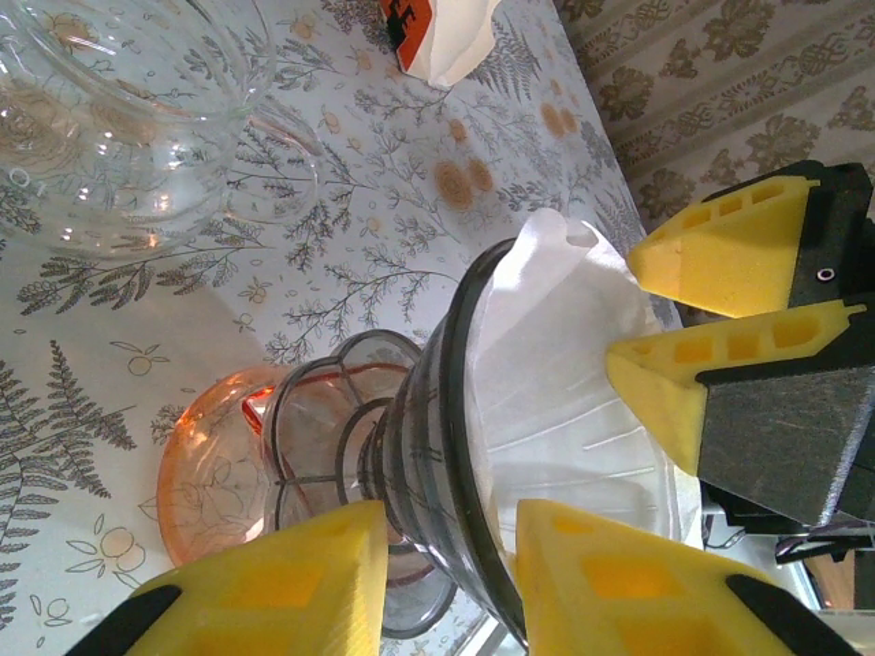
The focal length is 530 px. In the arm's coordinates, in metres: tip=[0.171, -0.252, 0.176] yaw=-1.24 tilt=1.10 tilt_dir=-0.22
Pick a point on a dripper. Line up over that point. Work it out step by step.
Dripper: pixel (432, 451)
Where the gripper would land: (452, 523)
Error right in the picture ≈ 0.002 m
Error up in the picture ≈ 0.014 m
Picture right, in the arm's axes = (cos(yaw), sin(yaw)) = (cos(-1.24), sin(-1.24)) = (0.325, -0.946)
Picture up, in the arm's axes = (-sin(yaw), cos(yaw)) = (0.946, 0.325)
Move = error right * picture right + error up * picture up = 0.002 * (0.325, -0.946) + 0.014 * (0.946, 0.325) = (0.014, 0.003) m
New position = tip + move = (0.171, -0.252) + (0.014, 0.003) = (0.185, -0.249) m
Length of the move = sqrt(0.014^2 + 0.003^2) = 0.014 m
Lined up before moving (within 0.02 m)? 0.014 < 0.02, so yes
